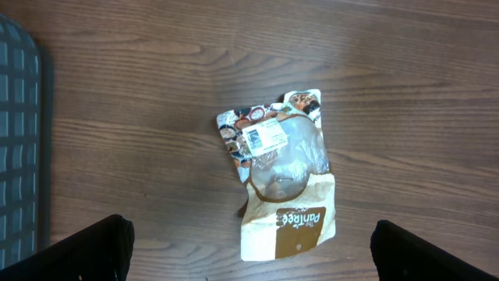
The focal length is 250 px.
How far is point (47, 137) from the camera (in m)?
0.339
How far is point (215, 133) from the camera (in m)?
0.363
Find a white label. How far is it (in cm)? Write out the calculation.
Position in the image: (263, 135)
Edge pixels: (248, 143), (282, 130)
Apparent size = √((282 - 248)² + (143 - 130)²) = 36 px
Physical size ≈ 4.7 cm
Depth = focal length · physical size / apparent size = 250 · 4.7 / 36 = 32.6 cm
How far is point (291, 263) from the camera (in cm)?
38.0
